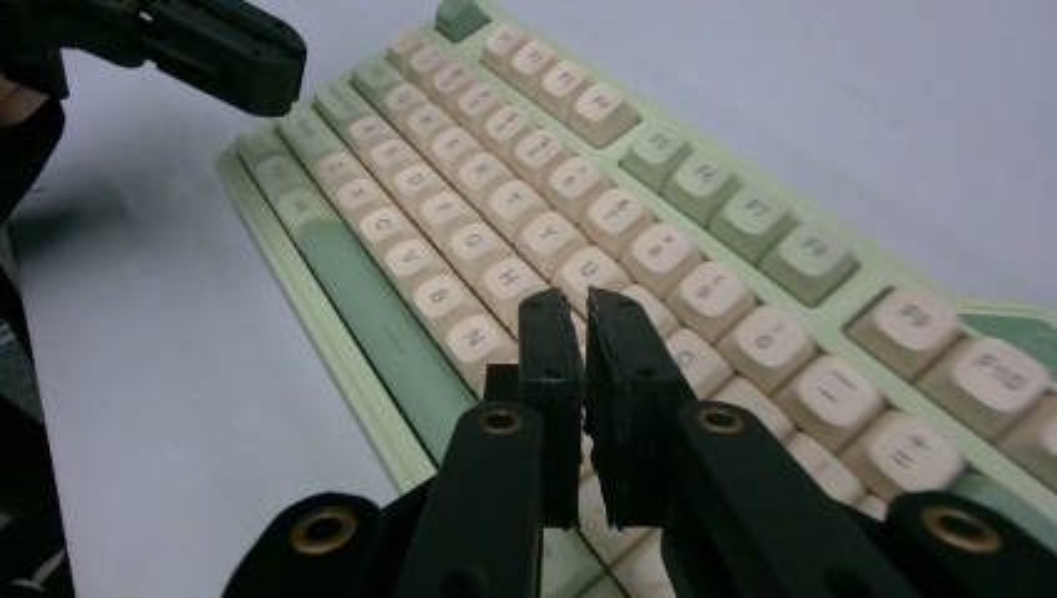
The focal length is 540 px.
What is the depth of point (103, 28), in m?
0.15
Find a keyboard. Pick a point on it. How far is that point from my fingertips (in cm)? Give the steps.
Where the fingertips would meet: pixel (570, 330), depth ≈ 11.2 cm
Keyboard: pixel (472, 178), depth ≈ 18.6 cm
Ahead = object depth − fingertip depth = 18.6 − 11.2 = 7.4 cm
Right of the fingertips ≈ -2.8 cm
Down from the fingertips ≈ -4.8 cm
Straight-line distance = √(ahead² + right² + down²) = √(7.4² + (-2.8)² + (-4.8)²) = 9.3 cm
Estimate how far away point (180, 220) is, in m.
0.24
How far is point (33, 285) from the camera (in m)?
0.23
